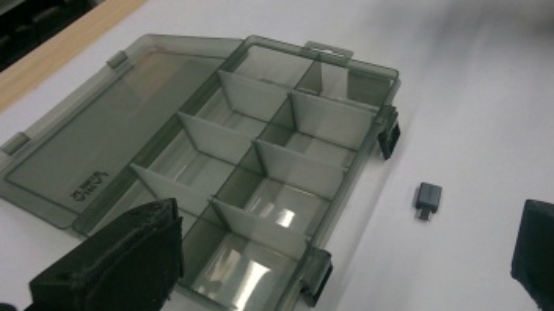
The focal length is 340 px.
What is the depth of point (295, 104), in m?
0.247
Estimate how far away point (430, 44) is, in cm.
33.0
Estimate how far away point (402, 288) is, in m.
0.205
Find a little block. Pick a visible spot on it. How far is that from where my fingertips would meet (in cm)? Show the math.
Where the fingertips would meet: at (346, 211), depth ≈ 11.4 cm
Little block: at (429, 198), depth ≈ 22.7 cm
Forward = object depth - fingertip depth = 22.7 - 11.4 = 11.3 cm
Right of the fingertips ≈ 6.5 cm
Down from the fingertips ≈ -0.1 cm
Distance = sqrt(forward^2 + right^2 + down^2) = sqrt(11.3^2 + 6.5^2 + (-0.1)^2) = 13.0 cm
